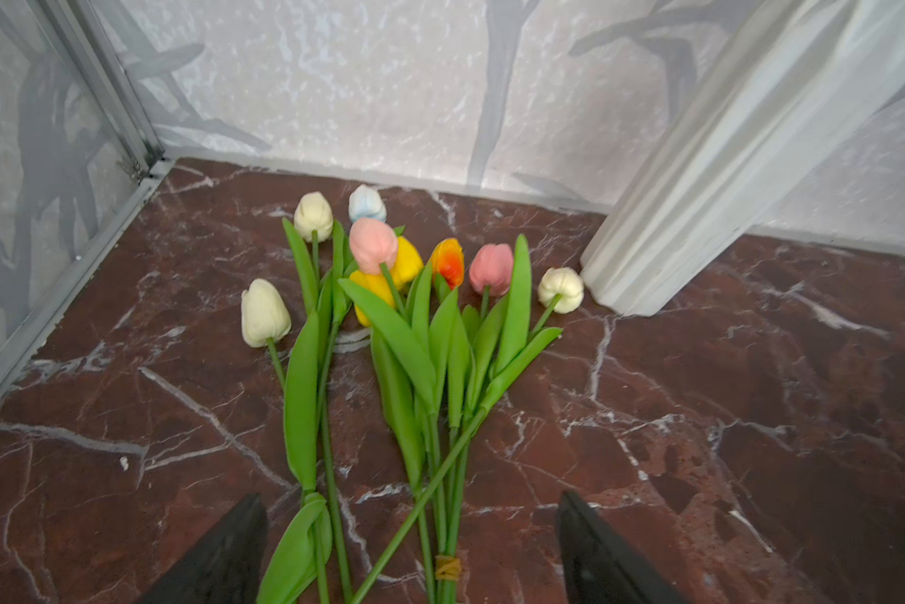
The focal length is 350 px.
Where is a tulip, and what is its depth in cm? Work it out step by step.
Pixel: (312, 216)
Edges: (294, 216), (333, 216)
Apparent size = 333 − 294 = 39 px
Actual size ≈ 3.5 cm
Depth = focal length × actual size ÷ apparent size = 350 × 3.5 ÷ 39 = 31.4 cm
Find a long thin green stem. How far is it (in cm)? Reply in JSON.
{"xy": [271, 345], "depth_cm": 25.4}
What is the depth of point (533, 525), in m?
0.223
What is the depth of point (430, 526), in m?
0.216
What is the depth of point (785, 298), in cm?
34.9
